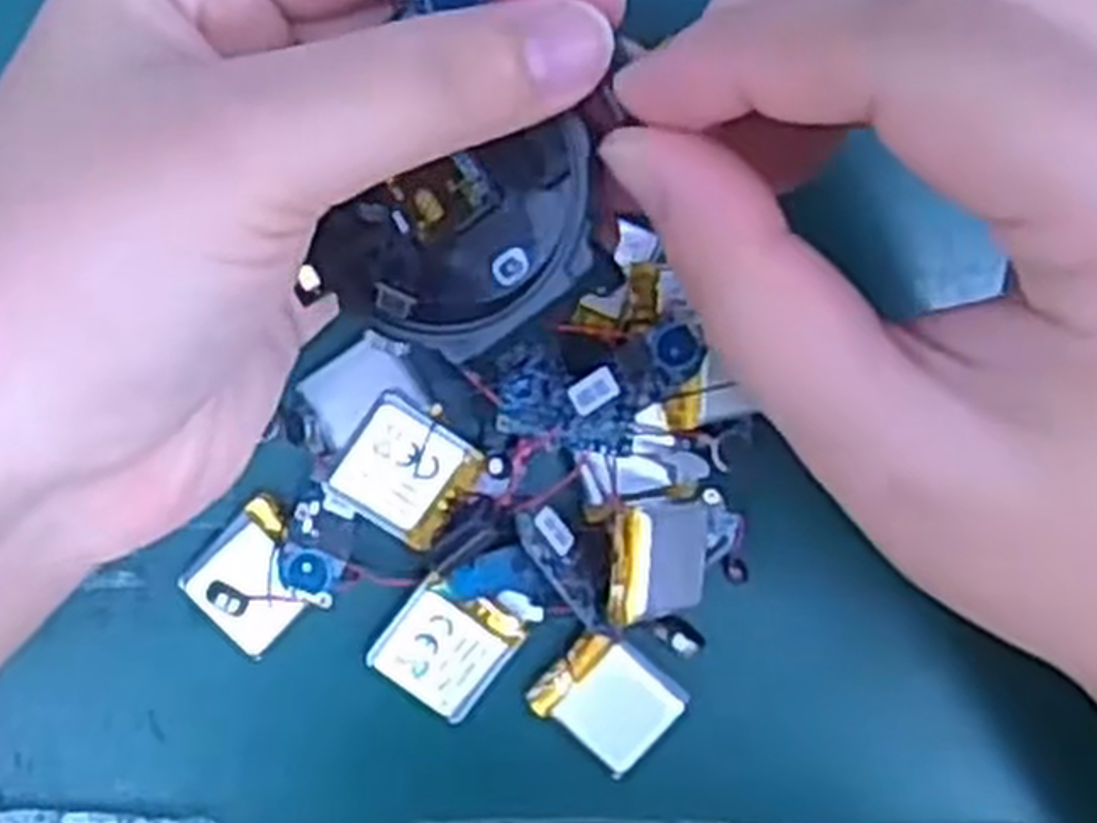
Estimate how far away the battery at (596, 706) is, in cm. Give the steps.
Edges: (556, 660), (655, 746)
Physical span ≈ 2.5 cm
Span in pixels = √((655 − 556)² + (746 − 660)²) = 131 px
Focal length ≈ 1330 px
Distance from the camera = focal length × physical span / span in pixels = 1330 × 2.5 / 131 = 25.4 cm
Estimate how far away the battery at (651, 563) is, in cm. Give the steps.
Edges: (655, 498), (655, 621)
Physical span ≈ 2.2 cm
Span in pixels = 621 − 498 = 123 px
Distance from the camera = focal length × physical span / span in pixels = 1330 × 2.2 / 123 = 23.8 cm
